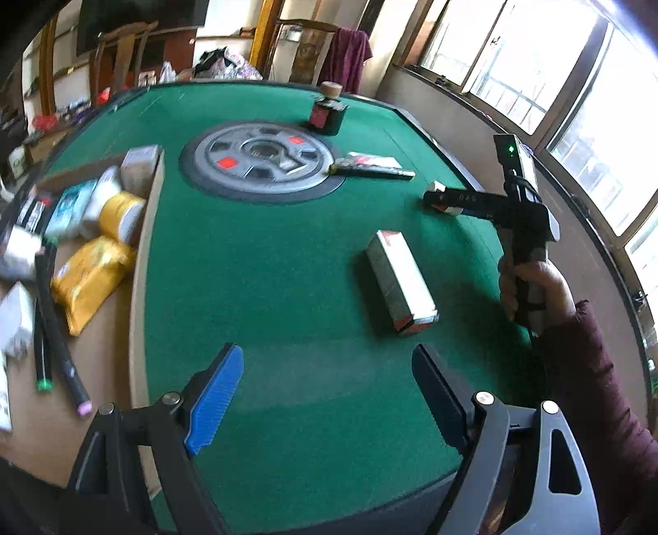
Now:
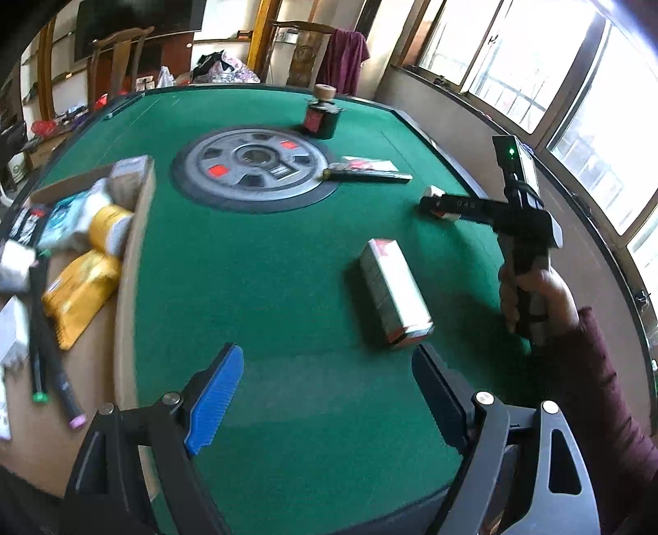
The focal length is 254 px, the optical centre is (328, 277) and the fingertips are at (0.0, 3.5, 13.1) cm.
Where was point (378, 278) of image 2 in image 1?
[385, 268]
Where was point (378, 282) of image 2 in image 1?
[385, 271]
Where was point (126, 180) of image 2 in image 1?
[136, 170]
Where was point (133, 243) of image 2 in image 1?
[144, 230]
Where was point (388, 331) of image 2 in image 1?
[396, 318]
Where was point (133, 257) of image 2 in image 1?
[144, 244]
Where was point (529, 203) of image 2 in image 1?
[528, 198]
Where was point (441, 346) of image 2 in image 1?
[445, 335]
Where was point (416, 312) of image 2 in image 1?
[422, 301]
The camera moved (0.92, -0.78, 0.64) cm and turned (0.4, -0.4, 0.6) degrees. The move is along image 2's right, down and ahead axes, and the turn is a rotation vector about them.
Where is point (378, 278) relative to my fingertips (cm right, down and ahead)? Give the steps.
In image 1: (385, 268)
Lens distortion: small
Corrected for the turn = (385, 268) rotated by (-0.4, 0.4, -0.6) degrees = (387, 269)
Disparity in x = 387 − 378 = 9 px, too small to triangulate
Depth ≈ 20.7 cm
Right of the camera ≈ 4.2 cm
Down from the camera ≈ 0.2 cm
From the fingertips = (right, down, depth) − fingertips = (4.2, 0.2, 20.7) − (0.0, 3.5, 13.1) = (4.2, -3.3, 7.6) cm
Between the fingers? no
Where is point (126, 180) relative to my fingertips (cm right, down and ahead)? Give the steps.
In image 1: (136, 170)
Lens distortion: too large to triangulate
Depth ≈ 16.9 cm
Right of the camera ≈ -19.0 cm
Down from the camera ≈ -9.1 cm
From the fingertips = (right, down, depth) − fingertips = (-19.0, -9.1, 16.9) − (0.0, 3.5, 13.1) = (-19.0, -12.6, 3.8) cm
Between the fingers? no
